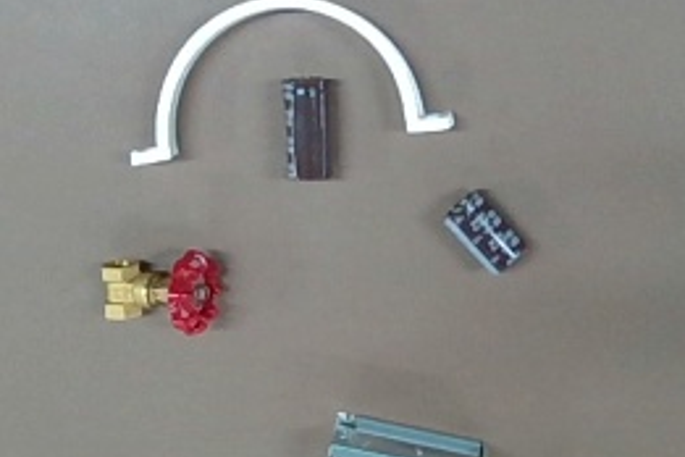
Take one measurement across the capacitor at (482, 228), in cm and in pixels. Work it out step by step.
True size ≈ 5.3 cm
Edge pixels: (456, 202), (517, 263)
Apparent size = √((517 - 456)² + (263 - 202)²) = 86 px
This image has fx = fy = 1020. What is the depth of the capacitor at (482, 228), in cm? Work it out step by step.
Distance = focal length × true size / apparent size = 1020 × 5.3 / 86 = 62.9 cm
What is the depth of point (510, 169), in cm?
63.9
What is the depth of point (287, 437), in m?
0.674
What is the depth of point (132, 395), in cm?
67.7
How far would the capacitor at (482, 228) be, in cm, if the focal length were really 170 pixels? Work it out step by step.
Distance = focal length × true size / apparent size = 170 × 5.3 / 86 = 10.5 cm
